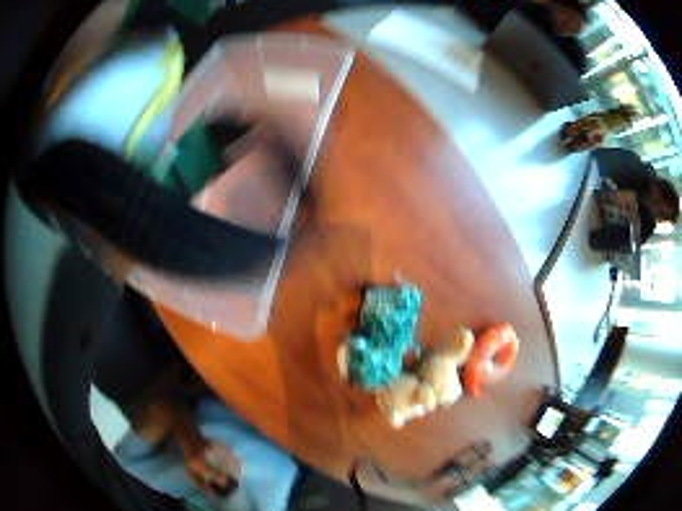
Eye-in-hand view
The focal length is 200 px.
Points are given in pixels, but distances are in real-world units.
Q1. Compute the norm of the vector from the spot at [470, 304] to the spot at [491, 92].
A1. 52.6 centimeters

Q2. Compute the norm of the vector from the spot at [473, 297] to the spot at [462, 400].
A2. 23.0 centimeters

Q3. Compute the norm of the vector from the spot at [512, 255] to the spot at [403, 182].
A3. 26.9 centimeters

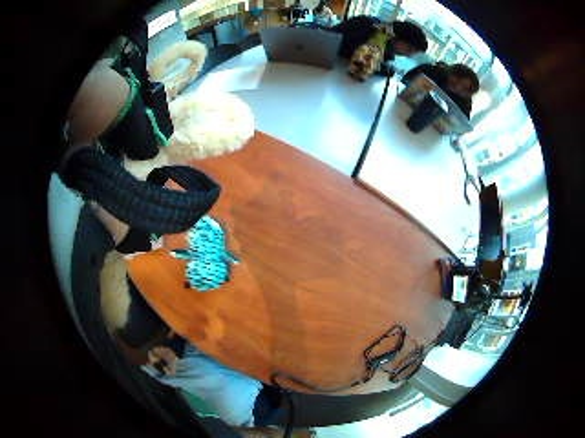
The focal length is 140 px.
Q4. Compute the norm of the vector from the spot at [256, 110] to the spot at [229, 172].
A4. 23.1 centimeters

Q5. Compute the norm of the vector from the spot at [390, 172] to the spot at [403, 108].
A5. 39.2 centimeters

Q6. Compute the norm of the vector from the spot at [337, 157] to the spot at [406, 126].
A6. 34.9 centimeters

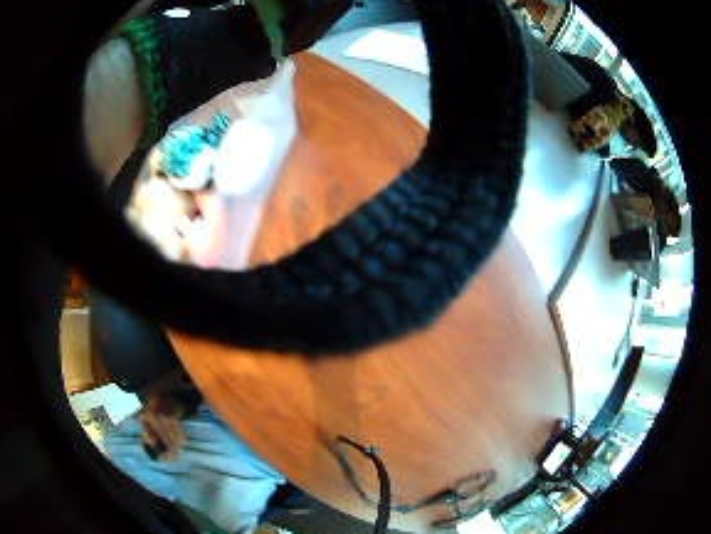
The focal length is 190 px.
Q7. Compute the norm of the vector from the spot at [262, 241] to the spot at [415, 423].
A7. 38.2 centimeters

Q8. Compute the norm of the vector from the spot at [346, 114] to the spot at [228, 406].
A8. 57.5 centimeters

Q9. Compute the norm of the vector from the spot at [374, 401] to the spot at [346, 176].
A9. 34.1 centimeters

